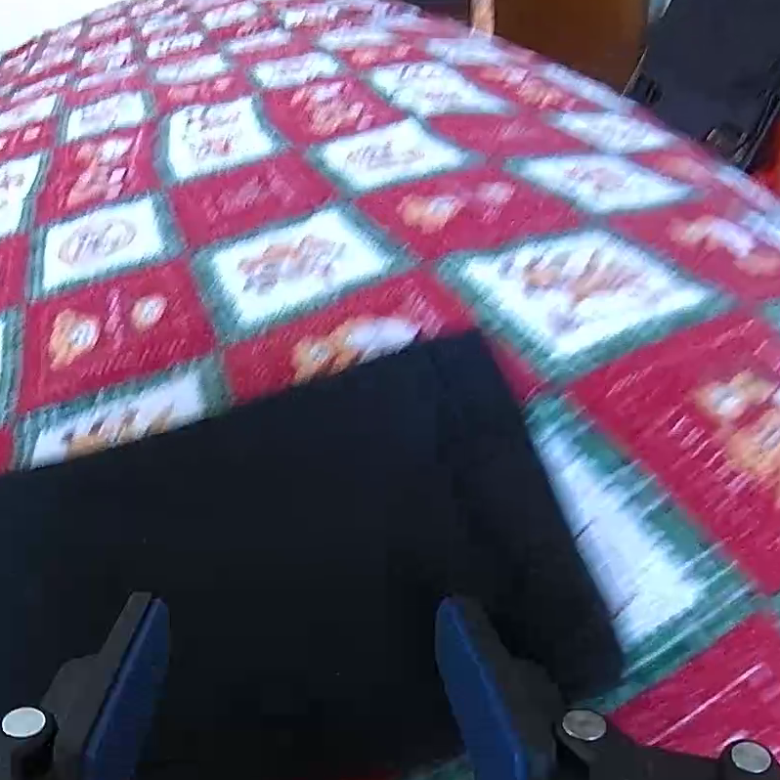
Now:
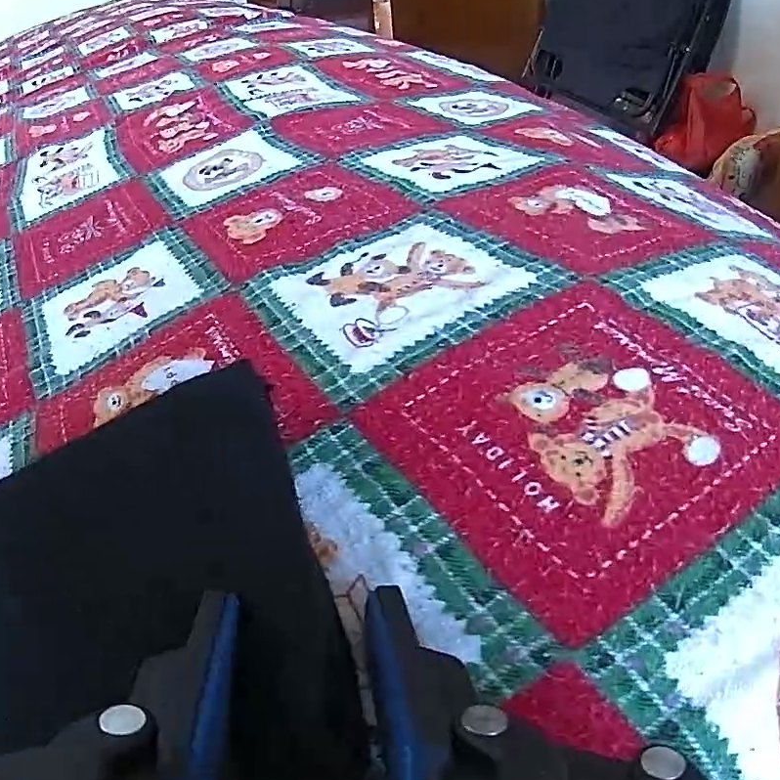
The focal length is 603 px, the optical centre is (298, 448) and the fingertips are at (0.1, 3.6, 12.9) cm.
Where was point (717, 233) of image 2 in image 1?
out of view
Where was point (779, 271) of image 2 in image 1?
out of view
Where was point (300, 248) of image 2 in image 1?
[484, 238]
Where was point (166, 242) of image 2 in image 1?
[341, 215]
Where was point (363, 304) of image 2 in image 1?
[556, 296]
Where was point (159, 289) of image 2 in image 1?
[343, 257]
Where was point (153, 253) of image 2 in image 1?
[329, 223]
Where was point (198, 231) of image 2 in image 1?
[375, 208]
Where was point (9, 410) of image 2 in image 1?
[189, 350]
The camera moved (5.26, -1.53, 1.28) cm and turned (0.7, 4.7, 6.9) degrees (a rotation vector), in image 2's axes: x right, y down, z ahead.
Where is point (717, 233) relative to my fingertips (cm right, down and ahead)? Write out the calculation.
Match in image 1: out of view, so can't triangulate
Estimated depth ≈ 20.9 cm
Right of the camera ≈ 18.8 cm
Down from the camera ≈ -9.6 cm
From the fingertips = (right, down, depth) − fingertips = (18.8, -9.6, 20.9) − (0.1, 3.6, 12.9) = (18.7, -13.2, 8.0) cm
If I closed now, would that point be between the fingertips? no
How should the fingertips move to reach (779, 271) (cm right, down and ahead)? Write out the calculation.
Match in image 1: out of view, so can't triangulate
Estimated depth ≈ 17.8 cm
Right of the camera ≈ 19.5 cm
Down from the camera ≈ -7.2 cm
From the fingertips = (right, down, depth) − fingertips = (19.5, -7.2, 17.8) − (0.1, 3.6, 12.9) = (19.4, -10.8, 4.9) cm
If I closed now, would that point be between the fingertips? no
